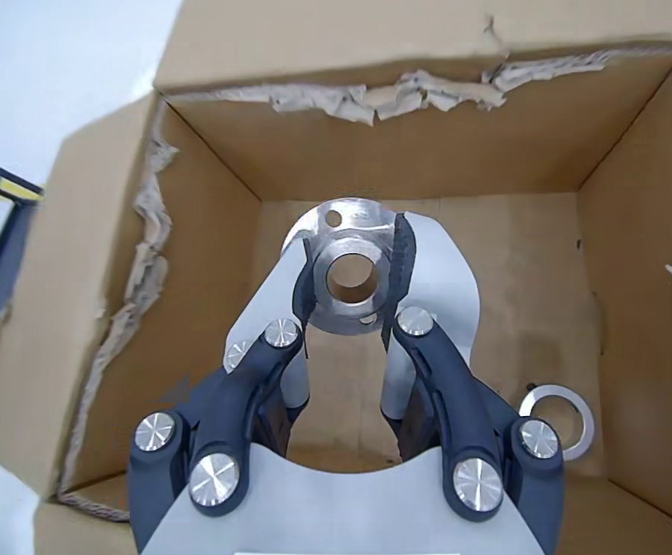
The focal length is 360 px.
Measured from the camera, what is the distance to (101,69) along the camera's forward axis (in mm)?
1531

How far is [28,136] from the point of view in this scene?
154.9 cm

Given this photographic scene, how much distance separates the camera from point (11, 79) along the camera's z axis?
1.696 m

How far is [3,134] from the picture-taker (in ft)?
5.235

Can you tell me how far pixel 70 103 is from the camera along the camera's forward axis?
1526 mm
